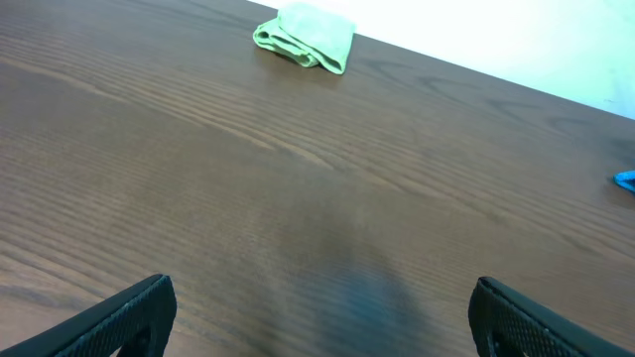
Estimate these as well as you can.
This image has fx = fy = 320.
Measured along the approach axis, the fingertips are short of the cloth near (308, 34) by 410 mm.
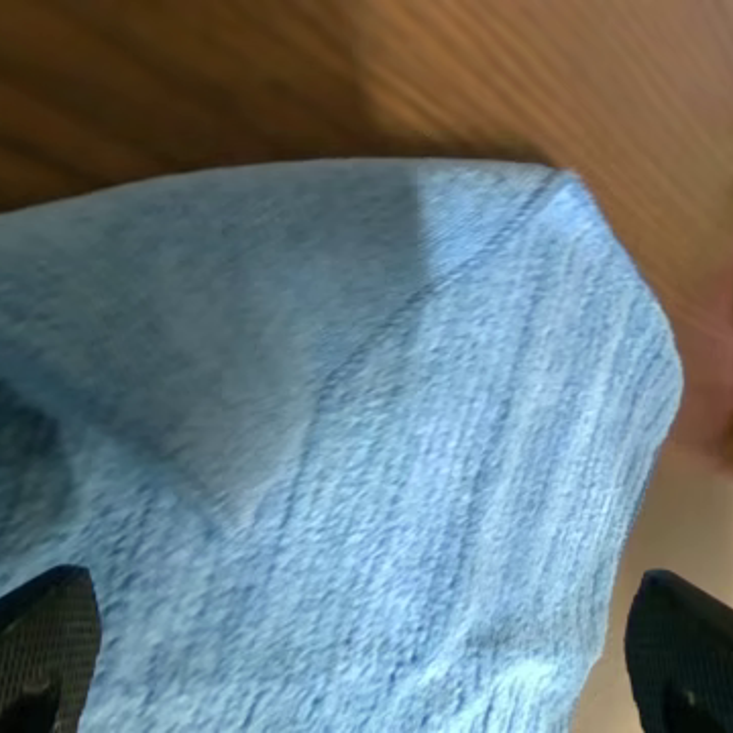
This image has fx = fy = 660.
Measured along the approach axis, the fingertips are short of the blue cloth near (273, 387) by 50 mm.
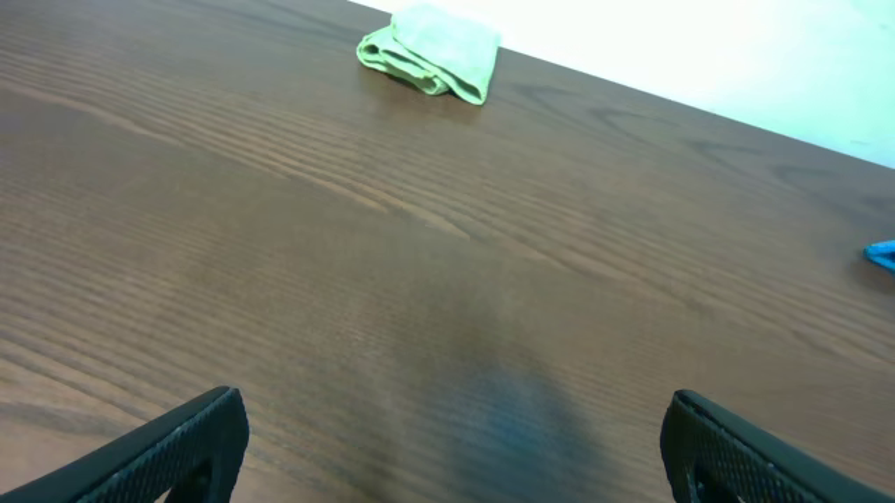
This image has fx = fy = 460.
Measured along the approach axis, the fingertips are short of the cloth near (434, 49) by 408 mm.
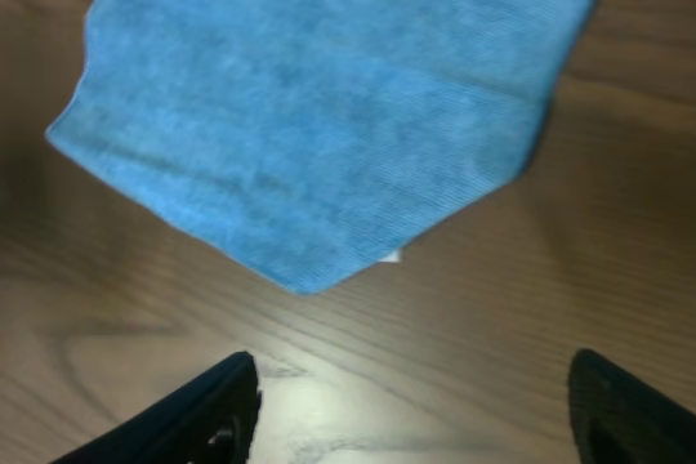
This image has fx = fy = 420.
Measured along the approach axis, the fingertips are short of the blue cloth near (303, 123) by 185 mm.
